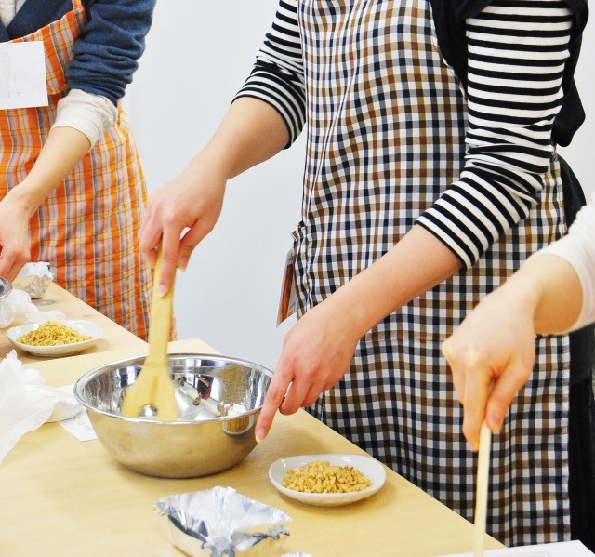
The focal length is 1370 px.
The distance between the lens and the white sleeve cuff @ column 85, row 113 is 2.399 m.
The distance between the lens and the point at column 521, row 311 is 1.226 m.
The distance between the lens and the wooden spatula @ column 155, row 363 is 1.617 m.
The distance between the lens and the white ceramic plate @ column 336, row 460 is 1.570 m.
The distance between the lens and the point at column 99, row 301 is 2.572 m.
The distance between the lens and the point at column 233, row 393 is 1.729 m.
